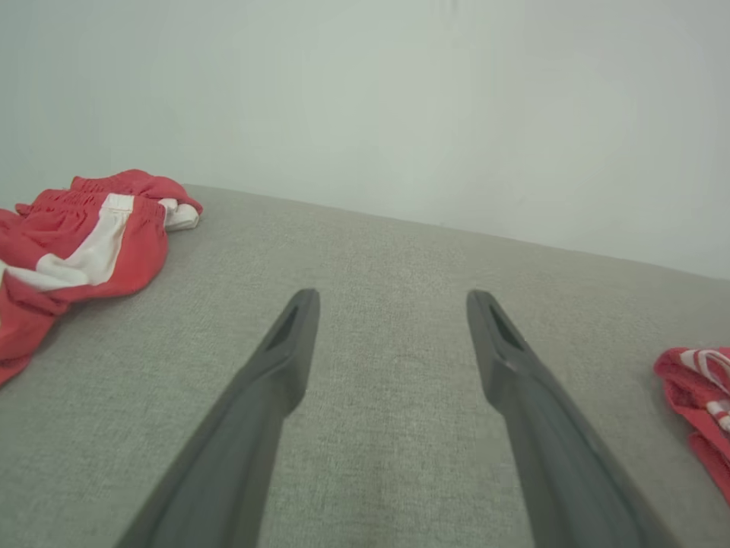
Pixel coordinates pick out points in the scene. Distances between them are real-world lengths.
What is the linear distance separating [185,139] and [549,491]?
664mm

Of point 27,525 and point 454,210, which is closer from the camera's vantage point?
point 27,525

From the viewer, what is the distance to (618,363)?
0.25 meters

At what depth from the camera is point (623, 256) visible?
2.111 ft

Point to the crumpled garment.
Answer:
(5,259)

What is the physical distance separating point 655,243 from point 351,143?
56.6cm

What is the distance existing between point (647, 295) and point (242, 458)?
1.374 feet

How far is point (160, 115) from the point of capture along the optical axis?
0.57 metres

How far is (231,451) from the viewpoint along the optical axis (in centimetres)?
6.2

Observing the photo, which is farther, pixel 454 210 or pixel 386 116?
pixel 454 210

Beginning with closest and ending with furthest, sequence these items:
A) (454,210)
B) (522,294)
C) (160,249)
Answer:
(160,249)
(522,294)
(454,210)

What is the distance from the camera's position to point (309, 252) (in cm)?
32.9

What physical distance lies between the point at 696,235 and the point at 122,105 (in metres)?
0.98

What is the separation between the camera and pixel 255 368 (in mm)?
77

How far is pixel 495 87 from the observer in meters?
0.53

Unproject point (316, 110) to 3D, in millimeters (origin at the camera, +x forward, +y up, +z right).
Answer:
(557, 245, -72)

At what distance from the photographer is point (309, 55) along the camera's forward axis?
1.713ft

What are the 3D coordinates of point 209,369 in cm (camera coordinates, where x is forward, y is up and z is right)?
(20.9, -5.5, -8.9)
